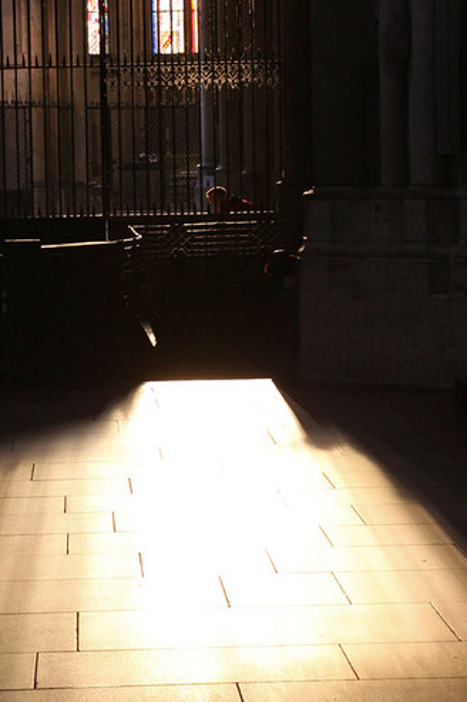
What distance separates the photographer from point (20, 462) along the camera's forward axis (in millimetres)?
7590

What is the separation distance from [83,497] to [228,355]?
17.0 ft

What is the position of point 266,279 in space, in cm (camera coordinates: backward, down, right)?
(-1396, -58, 27)

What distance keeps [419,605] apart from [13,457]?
310 centimetres

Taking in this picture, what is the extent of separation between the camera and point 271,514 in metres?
6.36

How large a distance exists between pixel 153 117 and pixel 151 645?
84.7 ft

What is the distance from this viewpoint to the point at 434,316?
959 cm

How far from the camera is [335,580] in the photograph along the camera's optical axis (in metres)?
5.34

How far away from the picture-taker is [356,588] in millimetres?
5235

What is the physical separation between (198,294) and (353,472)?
715 cm

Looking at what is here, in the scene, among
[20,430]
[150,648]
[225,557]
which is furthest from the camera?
[20,430]

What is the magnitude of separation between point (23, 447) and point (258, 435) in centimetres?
114

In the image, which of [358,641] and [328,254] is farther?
[328,254]

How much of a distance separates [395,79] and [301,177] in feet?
19.6

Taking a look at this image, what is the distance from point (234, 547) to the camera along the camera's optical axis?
5.82 metres

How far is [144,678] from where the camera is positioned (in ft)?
14.2

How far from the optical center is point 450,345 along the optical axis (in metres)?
9.57

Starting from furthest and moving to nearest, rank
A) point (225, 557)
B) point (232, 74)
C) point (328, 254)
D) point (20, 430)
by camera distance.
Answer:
point (232, 74)
point (328, 254)
point (20, 430)
point (225, 557)

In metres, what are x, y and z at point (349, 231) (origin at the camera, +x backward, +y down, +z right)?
(-10.00, -0.70, 0.68)

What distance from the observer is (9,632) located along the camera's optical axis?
4755 millimetres

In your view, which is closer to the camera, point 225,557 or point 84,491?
point 225,557

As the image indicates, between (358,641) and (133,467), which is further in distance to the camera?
(133,467)

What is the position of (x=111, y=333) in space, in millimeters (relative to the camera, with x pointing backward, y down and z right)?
(-10777, -109, -775)
